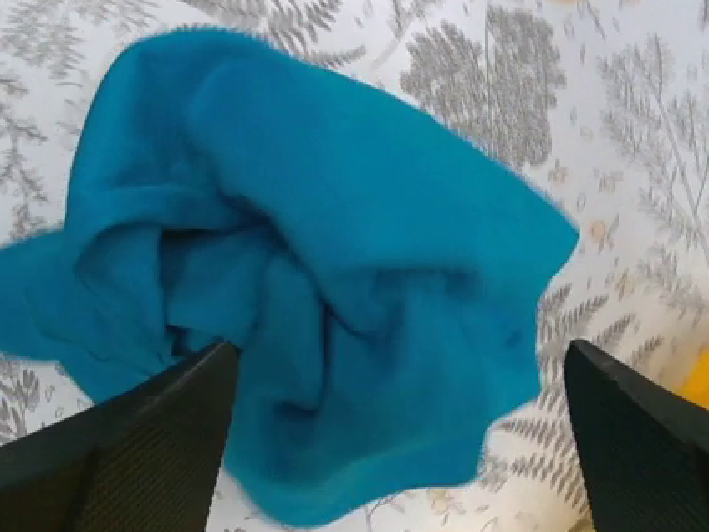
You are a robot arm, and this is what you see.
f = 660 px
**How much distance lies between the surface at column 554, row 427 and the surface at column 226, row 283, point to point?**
About 188 millimeters.

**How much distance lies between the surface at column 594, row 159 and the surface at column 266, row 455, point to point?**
About 230 millimeters.

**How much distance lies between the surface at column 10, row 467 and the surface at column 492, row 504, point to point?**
About 289 millimeters.

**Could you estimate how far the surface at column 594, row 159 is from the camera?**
Approximately 349 millimeters.

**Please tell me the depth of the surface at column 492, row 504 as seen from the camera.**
Somewhere near 330 millimeters.

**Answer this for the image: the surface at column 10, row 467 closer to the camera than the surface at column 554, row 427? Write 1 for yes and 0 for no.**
1

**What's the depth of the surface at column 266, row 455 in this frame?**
The camera is 254 millimeters from the surface at column 266, row 455.

